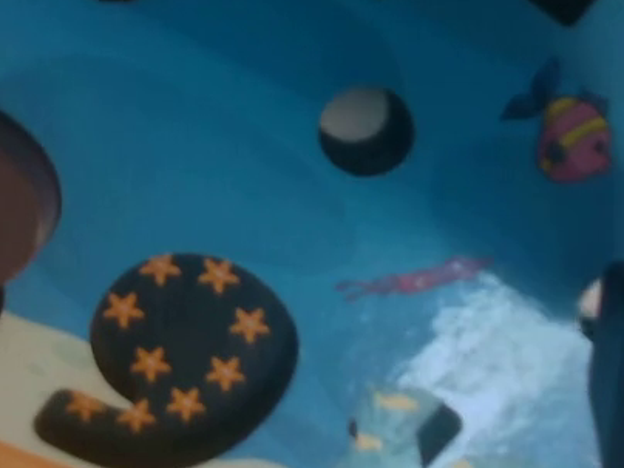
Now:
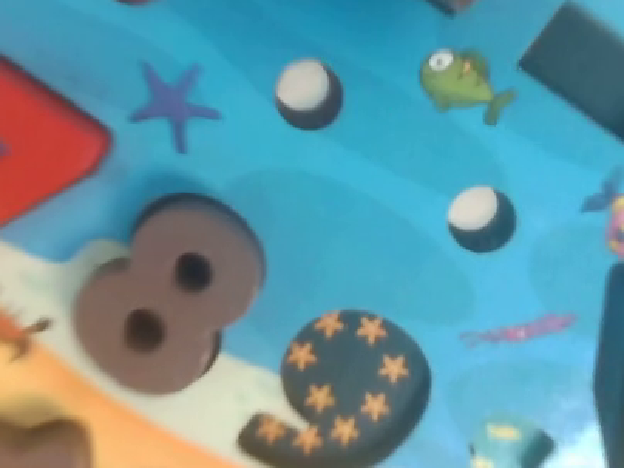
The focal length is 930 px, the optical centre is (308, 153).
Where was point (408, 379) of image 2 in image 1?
[269, 338]
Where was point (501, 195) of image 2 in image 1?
[392, 96]
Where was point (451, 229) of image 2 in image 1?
[323, 143]
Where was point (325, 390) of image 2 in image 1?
[156, 354]
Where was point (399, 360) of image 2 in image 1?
[257, 315]
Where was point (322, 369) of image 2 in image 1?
[151, 328]
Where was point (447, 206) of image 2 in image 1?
[316, 112]
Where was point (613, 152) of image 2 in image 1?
[547, 36]
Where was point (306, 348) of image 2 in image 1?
[129, 299]
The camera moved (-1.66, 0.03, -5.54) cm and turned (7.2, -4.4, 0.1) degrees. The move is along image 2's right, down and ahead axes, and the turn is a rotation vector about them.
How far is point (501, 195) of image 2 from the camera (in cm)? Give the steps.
Match in image 1: (392, 96)
Lens distortion: small
With the camera's turn undone = (392, 96) rotated by (-7.2, 4.4, -0.1) degrees = (465, 213)
Shift in x = 465 − 501 = -36 px
Pixels from centre = 465 − 308 = 157 px
Depth = (focal length × move right − pixels from centre × move ahead) ÷ shift = (930 × (-1.66) − 157 × (-5.54)) ÷ (-36) = (-1543.8 − (-869.78)) ÷ (-36) = -674.02 ÷ (-36) = 18.7 cm
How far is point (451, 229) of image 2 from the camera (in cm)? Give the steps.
Match in image 1: (323, 143)
Lens distortion: small
With the camera's turn undone = (323, 143) rotated by (-7.2, 4.4, -0.1) degrees = (395, 261)
Shift in x = 395 − 451 = -56 px
Pixels from centre = 395 − 308 = 87 px
Depth = (focal length × move right − pixels from centre × move ahead) ÷ shift = (930 × (-1.66) − 87 × (-5.54)) ÷ (-56) = (-1543.8 − (-481.98)) ÷ (-56) = -1061.82 ÷ (-56) = 19.0 cm
